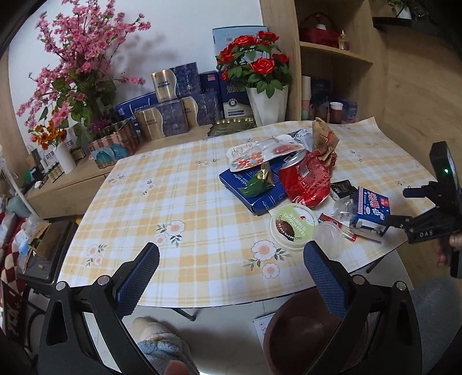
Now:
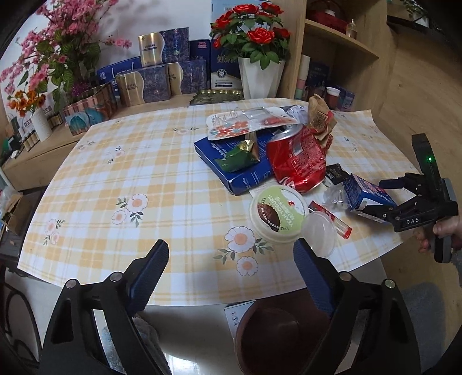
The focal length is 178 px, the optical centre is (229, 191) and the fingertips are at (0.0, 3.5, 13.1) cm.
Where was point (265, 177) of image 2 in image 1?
[280, 198]
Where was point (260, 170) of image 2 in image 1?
[275, 193]
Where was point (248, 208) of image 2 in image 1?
[269, 225]
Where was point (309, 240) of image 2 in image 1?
[319, 244]
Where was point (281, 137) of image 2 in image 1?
[290, 164]
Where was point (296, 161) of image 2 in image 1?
[305, 181]
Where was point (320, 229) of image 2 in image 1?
[329, 236]
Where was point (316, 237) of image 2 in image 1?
[326, 243]
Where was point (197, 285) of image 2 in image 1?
[231, 288]
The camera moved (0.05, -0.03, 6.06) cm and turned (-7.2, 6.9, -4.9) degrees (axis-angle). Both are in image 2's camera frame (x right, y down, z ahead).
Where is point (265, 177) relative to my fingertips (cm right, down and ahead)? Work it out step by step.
Match in image 1: (280, 198)
Lens distortion: small
Corrected for the turn = (280, 198) rotated by (7.2, -6.9, 4.9) degrees = (258, 179)
Shift in x = 258 − 265 = -7 px, too small to triangulate
Depth by eye ≈ 26.1 cm
Right of the camera = (x − centre x) × depth / focal length = (265 − 229) × 26.1 / 178 = 5.3 cm
Down from the camera = (y − centre y) × depth / focal length = (177 − 191) × 26.1 / 178 = -2.1 cm
From the fingertips = (right, down, depth) − fingertips = (5.3, -2.1, 26.1) − (0.0, 3.5, 13.1) = (5.3, -5.6, 13.0) cm
If I closed now, would that point be between the fingertips? no
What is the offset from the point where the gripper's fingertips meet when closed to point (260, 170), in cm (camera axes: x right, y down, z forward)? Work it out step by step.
Match in image 1: (275, 193)
Lens distortion: small
Corrected for the turn = (275, 193) rotated by (7.2, -6.9, 4.9) degrees = (254, 174)
Shift in x = 254 − 260 = -6 px, too small to triangulate
Depth by eye ≈ 25.7 cm
Right of the camera ≈ 4.5 cm
Down from the camera ≈ -3.2 cm
From the fingertips = (right, down, depth) − fingertips = (4.5, -3.2, 25.7) − (0.0, 3.5, 13.1) = (4.5, -6.7, 12.6) cm
If I closed now, would that point be between the fingertips? no
